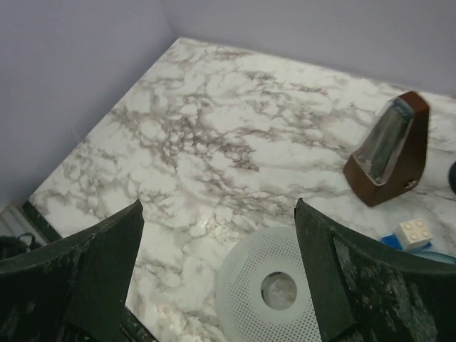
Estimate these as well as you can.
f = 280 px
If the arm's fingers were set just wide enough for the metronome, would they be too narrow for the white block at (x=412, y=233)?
no

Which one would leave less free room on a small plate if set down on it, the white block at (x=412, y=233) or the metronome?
the metronome

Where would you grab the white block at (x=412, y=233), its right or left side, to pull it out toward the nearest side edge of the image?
right

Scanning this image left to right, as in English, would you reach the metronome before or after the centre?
after

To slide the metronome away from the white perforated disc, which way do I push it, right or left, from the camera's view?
right

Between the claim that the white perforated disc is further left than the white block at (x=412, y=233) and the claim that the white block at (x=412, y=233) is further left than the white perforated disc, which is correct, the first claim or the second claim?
the first claim

